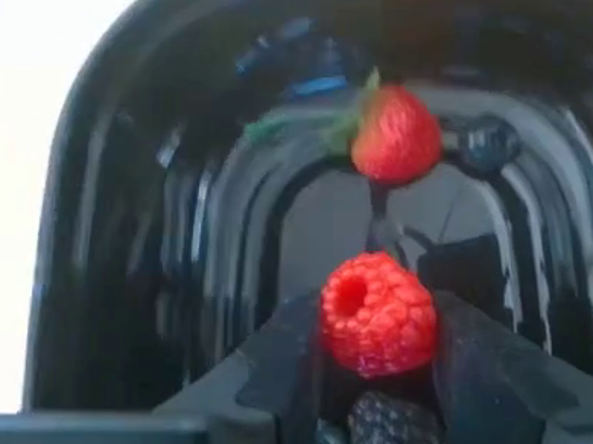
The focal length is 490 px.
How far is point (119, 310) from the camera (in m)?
0.127
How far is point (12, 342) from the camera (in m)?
0.174
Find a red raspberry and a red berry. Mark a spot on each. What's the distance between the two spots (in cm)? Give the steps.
Red raspberry: at (379, 317), depth ≈ 9.5 cm
Red berry: at (396, 152), depth ≈ 12.8 cm
Gap in the image plane ≈ 3.8 cm
Depth gap = 12.8 − 9.5 = 3.3 cm
Straight-line distance = √(gap in the image plane² + depth gap²) = √(3.8² + 3.3²) = 5.0 cm
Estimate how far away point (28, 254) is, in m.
0.175
